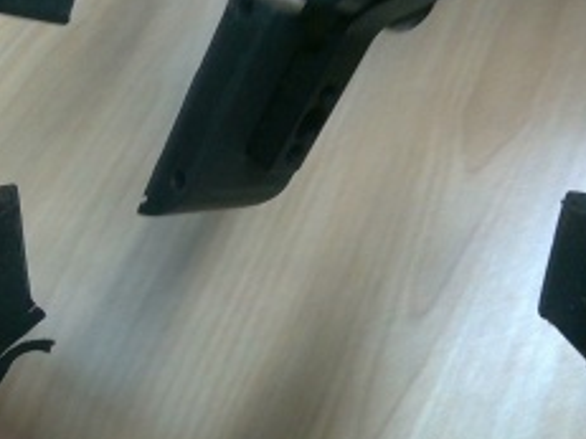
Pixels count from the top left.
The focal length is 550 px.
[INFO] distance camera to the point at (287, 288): 203 mm
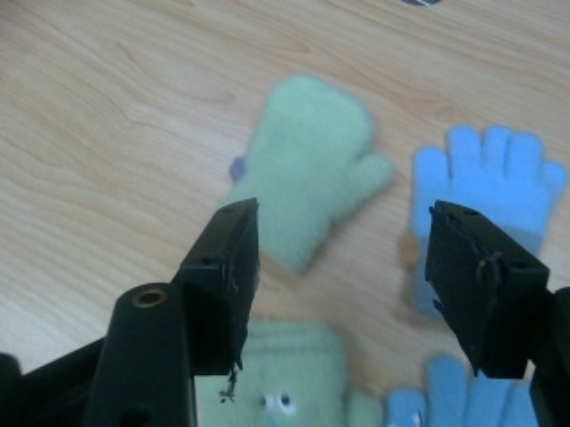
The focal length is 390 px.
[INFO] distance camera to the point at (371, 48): 273 mm
